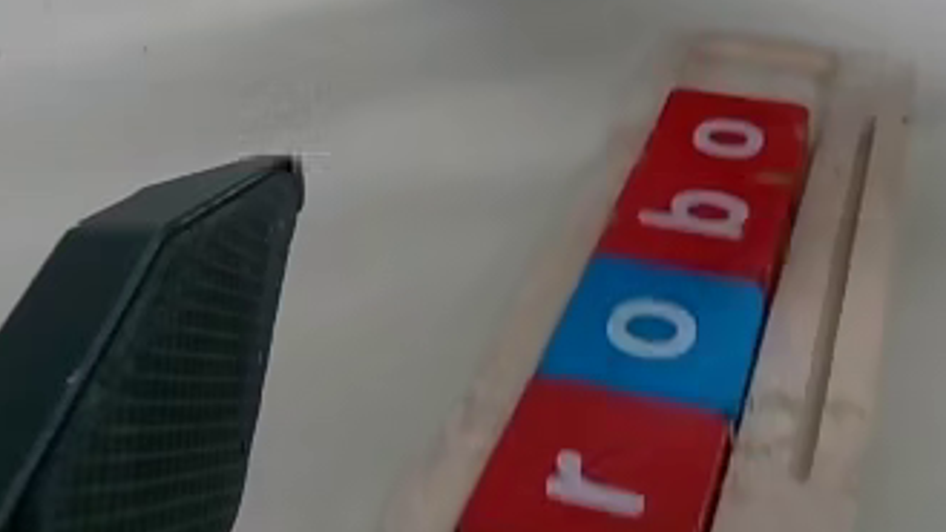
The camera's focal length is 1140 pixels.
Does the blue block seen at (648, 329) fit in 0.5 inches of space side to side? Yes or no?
No
